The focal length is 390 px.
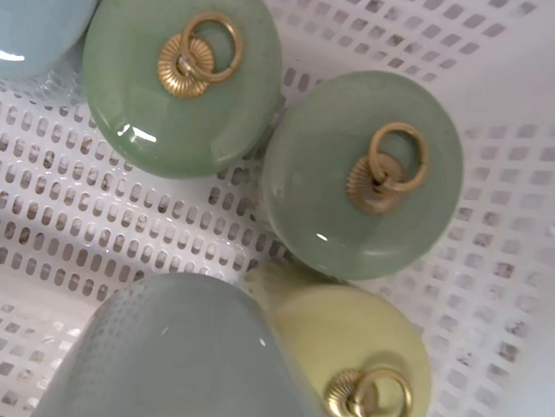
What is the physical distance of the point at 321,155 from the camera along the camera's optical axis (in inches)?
6.23

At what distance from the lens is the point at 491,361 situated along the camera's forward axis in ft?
0.64

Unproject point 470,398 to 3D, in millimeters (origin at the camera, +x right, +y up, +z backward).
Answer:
(83, -80, -195)

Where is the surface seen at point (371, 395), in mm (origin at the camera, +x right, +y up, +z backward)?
(35, -68, -160)

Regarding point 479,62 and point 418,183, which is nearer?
point 418,183

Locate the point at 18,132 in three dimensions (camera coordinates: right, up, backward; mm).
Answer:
(-155, 43, -205)

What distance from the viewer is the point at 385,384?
6.40 inches

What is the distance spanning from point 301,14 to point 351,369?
171 mm

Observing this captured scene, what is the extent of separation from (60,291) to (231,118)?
0.16 metres

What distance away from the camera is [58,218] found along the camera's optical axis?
0.702 ft

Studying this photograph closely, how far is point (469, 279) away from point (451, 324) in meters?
0.02

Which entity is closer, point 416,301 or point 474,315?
point 474,315

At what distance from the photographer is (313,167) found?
158 millimetres

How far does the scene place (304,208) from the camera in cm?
16.0

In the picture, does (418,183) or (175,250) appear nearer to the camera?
(418,183)

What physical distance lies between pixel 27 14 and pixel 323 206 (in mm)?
129

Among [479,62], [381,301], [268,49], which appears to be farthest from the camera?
[479,62]

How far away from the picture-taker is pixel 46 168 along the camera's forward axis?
211mm

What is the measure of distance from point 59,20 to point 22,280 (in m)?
0.15

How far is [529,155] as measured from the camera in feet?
0.70

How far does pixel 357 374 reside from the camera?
0.16 meters

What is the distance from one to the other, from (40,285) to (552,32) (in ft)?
0.94

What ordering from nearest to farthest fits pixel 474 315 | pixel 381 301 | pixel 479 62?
pixel 381 301 → pixel 474 315 → pixel 479 62
